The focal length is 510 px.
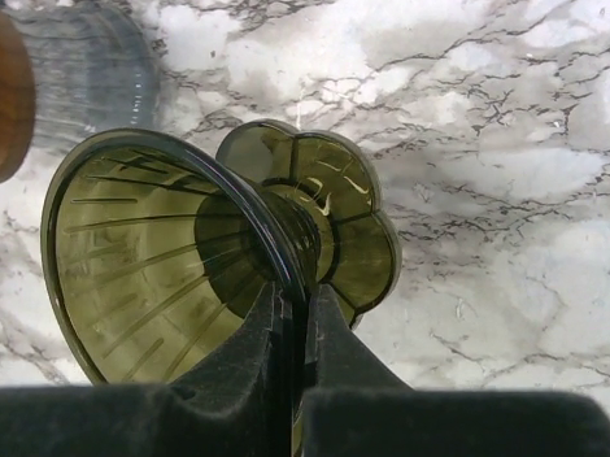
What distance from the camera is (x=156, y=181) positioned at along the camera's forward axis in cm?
17.9

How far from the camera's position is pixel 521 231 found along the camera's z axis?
0.25 m

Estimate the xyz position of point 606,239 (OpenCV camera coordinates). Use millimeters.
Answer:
(143, 5, 234)

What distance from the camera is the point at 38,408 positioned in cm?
3.3

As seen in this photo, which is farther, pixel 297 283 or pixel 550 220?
pixel 550 220

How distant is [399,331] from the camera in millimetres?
290

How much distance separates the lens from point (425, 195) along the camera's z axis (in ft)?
0.89

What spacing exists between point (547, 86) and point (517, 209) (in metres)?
0.06

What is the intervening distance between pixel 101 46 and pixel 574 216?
276mm

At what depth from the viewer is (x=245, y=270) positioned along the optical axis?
208 mm

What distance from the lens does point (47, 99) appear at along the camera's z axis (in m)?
0.27

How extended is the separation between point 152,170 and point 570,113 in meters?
0.19

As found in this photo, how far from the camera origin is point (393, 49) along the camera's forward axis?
0.882 feet

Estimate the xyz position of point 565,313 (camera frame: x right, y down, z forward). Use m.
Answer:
(0.129, 0.042, 0.247)

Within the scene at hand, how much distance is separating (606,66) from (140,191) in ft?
0.68

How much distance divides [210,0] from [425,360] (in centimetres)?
25.3

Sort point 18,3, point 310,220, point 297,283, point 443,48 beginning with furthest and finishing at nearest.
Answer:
point 18,3 > point 443,48 > point 310,220 > point 297,283

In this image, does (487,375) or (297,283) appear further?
(487,375)

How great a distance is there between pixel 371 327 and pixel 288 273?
0.598 feet

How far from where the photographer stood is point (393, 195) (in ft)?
0.92

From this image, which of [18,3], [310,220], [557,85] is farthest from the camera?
[18,3]

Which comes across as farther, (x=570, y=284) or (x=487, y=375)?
(x=487, y=375)

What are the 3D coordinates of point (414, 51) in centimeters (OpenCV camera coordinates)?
(5.7, -9.3, 26.4)
